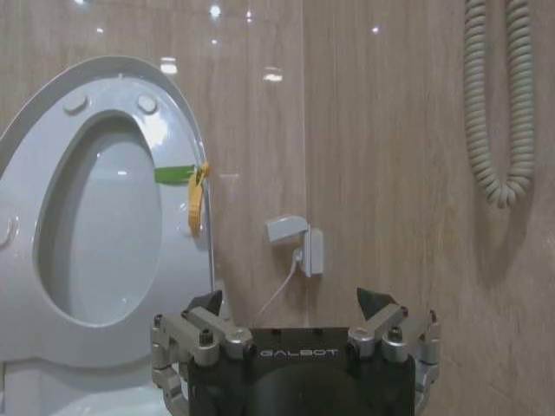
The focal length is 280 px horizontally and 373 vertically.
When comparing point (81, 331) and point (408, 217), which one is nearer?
point (408, 217)

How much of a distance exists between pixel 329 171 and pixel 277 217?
277 millimetres

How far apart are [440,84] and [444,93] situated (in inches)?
0.43

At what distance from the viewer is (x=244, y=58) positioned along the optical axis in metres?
0.882

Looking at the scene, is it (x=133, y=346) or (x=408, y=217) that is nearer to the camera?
(x=408, y=217)

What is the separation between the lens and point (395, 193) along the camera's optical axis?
1.315ft

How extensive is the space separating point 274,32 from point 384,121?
0.604 m

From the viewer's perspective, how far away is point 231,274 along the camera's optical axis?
2.876 ft

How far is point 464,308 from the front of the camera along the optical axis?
280 mm

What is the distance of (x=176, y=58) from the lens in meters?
0.830

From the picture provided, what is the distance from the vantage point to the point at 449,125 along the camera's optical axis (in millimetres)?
300

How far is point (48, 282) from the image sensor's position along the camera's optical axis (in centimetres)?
47.8

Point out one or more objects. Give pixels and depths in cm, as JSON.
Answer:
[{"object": "lid", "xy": [95, 225], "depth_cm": 53.5}]

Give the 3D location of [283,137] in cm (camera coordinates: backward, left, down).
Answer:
(-91.2, -0.8, -18.1)

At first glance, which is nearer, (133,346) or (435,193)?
(435,193)

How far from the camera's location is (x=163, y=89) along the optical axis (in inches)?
23.09

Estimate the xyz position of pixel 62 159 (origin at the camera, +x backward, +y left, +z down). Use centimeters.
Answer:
(-50.7, 39.6, -7.2)

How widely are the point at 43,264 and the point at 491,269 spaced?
636mm
